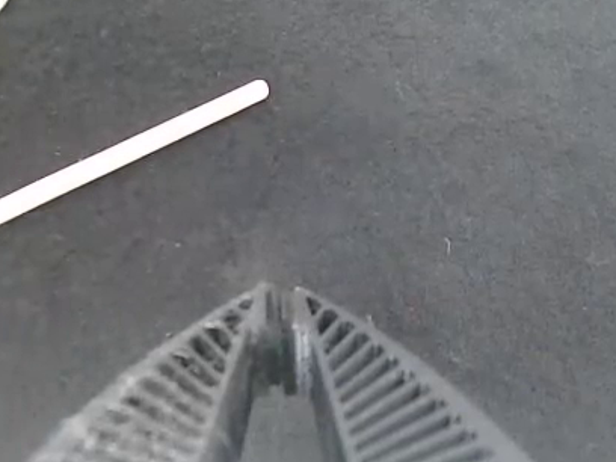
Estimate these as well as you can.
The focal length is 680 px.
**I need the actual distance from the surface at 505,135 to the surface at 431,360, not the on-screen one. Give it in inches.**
2.7 inches.

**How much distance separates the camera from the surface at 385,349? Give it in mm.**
110 millimetres.

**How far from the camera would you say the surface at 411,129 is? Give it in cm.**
19.6 centimetres.

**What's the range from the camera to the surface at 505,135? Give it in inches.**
7.8 inches.

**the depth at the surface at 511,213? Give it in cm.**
18.9 centimetres.

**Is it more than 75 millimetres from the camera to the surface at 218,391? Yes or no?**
Yes.

